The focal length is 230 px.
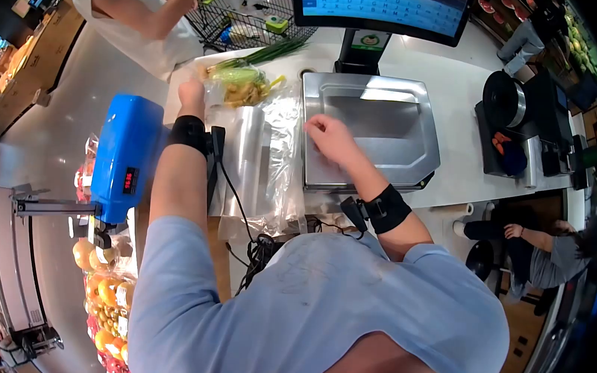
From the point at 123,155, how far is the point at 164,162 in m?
0.101

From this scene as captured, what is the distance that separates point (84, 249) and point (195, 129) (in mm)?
582

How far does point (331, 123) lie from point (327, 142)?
0.132 feet

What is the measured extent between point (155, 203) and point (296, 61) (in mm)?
664

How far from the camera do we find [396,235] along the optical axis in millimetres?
374

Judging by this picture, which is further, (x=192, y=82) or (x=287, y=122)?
(x=287, y=122)

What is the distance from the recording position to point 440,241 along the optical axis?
4.658ft

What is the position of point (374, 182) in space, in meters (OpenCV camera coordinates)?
(0.136, -0.007, 0.397)

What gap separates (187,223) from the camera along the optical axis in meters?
0.261

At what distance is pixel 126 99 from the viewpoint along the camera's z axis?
31.0 cm

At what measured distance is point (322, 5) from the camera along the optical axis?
331mm

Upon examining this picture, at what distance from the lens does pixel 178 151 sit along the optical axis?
0.336m

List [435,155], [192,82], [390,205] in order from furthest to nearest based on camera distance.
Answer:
[435,155] → [192,82] → [390,205]

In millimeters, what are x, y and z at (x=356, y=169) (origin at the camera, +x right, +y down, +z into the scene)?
(104, -30, 401)

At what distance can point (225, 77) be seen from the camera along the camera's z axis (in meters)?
0.644

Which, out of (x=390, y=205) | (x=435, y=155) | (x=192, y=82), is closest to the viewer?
(x=390, y=205)

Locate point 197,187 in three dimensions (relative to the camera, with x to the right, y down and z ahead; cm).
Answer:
(-15.2, 0.1, 32.3)

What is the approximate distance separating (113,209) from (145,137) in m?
0.150

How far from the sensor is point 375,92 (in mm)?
556

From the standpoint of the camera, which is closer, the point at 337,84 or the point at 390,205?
the point at 390,205

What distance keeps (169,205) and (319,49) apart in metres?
0.725

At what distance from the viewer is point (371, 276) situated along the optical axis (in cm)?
27.7
